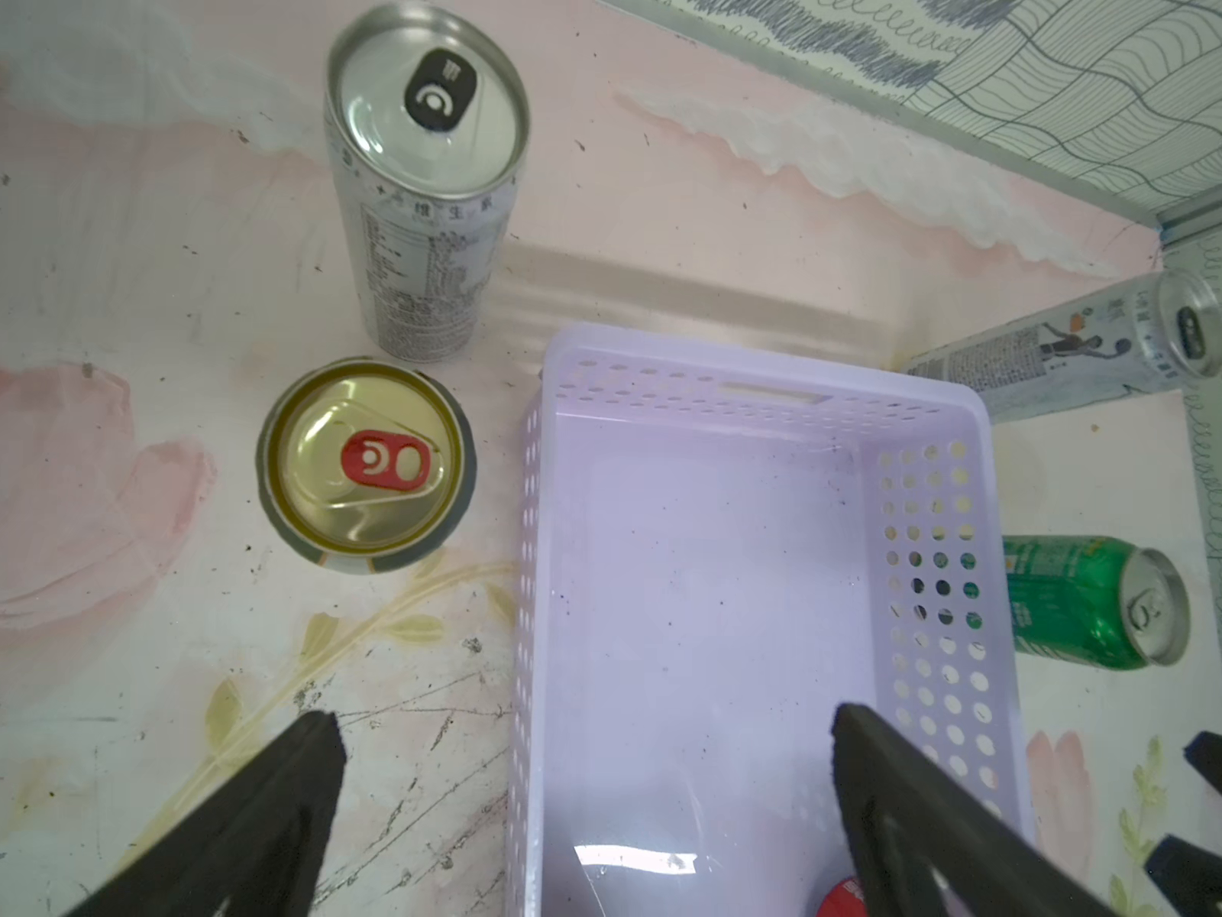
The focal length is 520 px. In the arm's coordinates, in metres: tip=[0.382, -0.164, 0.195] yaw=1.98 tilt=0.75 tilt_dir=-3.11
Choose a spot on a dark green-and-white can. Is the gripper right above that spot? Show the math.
Dark green-and-white can: at (365, 468)
Spot straight below the gripper: (471, 632)
Offset right in the picture ≈ -0.047 m
Offset up in the picture ≈ 0.056 m
Picture right, in the arm's axes = (cos(yaw), sin(yaw)) = (cos(1.98), sin(1.98)) = (-0.398, 0.917)
Picture up, in the arm's axes = (-sin(yaw), cos(yaw)) = (-0.917, -0.398)
Move = offset right · picture right + offset up · picture up = -0.047 · (-0.398, 0.917) + 0.056 · (-0.917, -0.398) = (-0.033, -0.065) m
Target = tip + move = (0.382, -0.164) + (-0.033, -0.065) = (0.349, -0.229) m
Distance to move = √((-0.033)² + (-0.065)²) = 0.073 m
Lined up (within 0.02 m)? 0.073 ≥ 0.02, so no
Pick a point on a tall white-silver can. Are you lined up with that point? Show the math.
Tall white-silver can: at (425, 183)
Spot straight below the gripper: (471, 632)
Offset right in the picture ≈ -0.035 m
Offset up in the picture ≈ 0.124 m
Picture right, in the arm's axes = (cos(yaw), sin(yaw)) = (cos(1.98), sin(1.98)) = (-0.398, 0.917)
Picture up, in the arm's axes = (-sin(yaw), cos(yaw)) = (-0.917, -0.398)
Move = offset right · picture right + offset up · picture up = -0.035 · (-0.398, 0.917) + 0.124 · (-0.917, -0.398) = (-0.100, -0.081) m
Target = tip + move = (0.382, -0.164) + (-0.100, -0.081) = (0.282, -0.245) m
Distance to move = √((-0.100)² + (-0.081)²) = 0.129 m
Lined up (within 0.02 m)? 0.129 ≥ 0.02, so no
